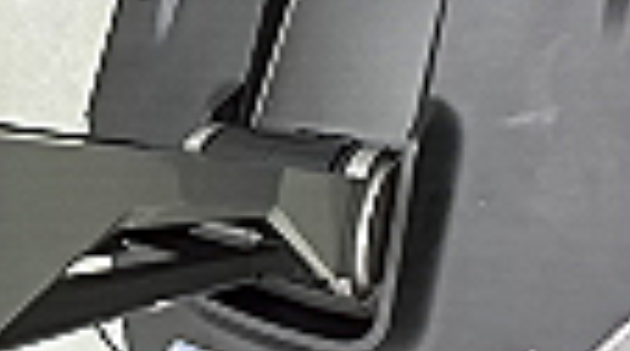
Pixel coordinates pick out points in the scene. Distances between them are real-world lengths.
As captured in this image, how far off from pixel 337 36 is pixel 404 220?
0.770 ft

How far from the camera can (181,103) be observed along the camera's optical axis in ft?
1.831

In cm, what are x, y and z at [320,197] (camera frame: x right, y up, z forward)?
(0.4, -1.5, 33.5)

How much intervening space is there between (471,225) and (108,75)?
46.3 centimetres

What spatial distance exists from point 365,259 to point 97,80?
436 millimetres

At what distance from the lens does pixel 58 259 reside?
183mm

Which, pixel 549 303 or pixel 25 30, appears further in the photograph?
pixel 25 30

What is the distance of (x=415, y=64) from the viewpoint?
48.0 cm

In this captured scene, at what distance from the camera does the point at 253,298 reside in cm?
49.1

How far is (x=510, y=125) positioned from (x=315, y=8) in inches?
10.18

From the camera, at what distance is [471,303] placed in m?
0.392

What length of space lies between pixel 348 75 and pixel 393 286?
0.225 meters

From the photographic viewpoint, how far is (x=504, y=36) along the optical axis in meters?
0.416

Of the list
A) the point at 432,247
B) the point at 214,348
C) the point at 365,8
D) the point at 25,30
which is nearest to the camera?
the point at 432,247

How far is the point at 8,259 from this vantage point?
16.8 cm

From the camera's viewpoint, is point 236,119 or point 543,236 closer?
point 543,236

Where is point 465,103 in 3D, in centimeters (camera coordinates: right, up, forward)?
(12.5, 6.0, 41.8)

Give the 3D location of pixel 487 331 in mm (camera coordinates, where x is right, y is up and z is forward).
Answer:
(130, -117, 385)

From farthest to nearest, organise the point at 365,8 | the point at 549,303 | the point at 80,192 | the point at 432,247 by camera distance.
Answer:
the point at 365,8 → the point at 432,247 → the point at 549,303 → the point at 80,192

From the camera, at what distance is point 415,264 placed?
41.1cm

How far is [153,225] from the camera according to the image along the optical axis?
230 millimetres

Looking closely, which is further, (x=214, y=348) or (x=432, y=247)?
(x=214, y=348)

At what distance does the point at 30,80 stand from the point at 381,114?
948 mm
